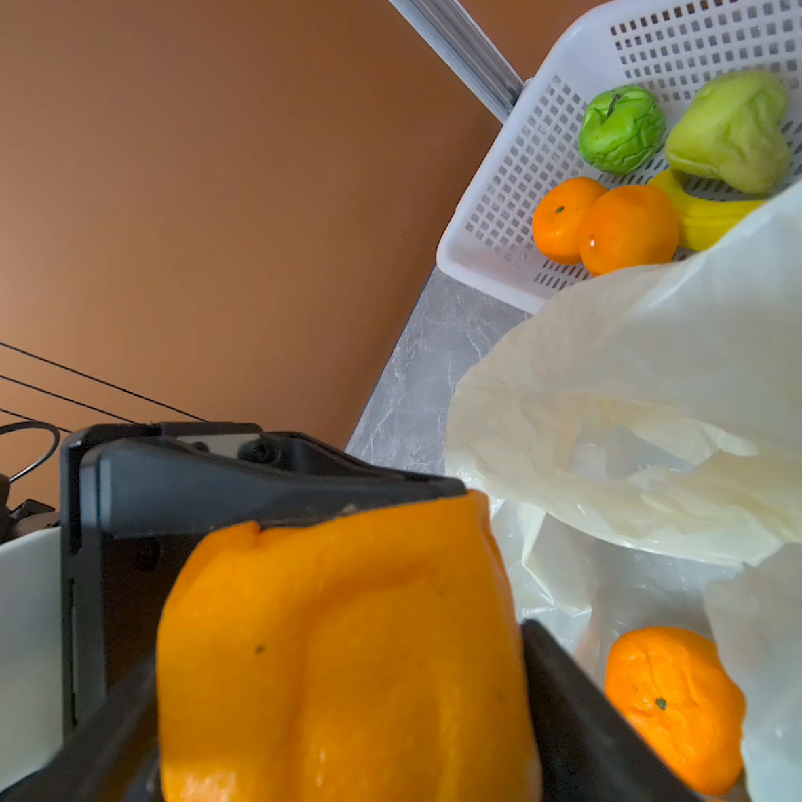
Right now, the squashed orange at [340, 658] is 2.7 cm from the gripper tips.
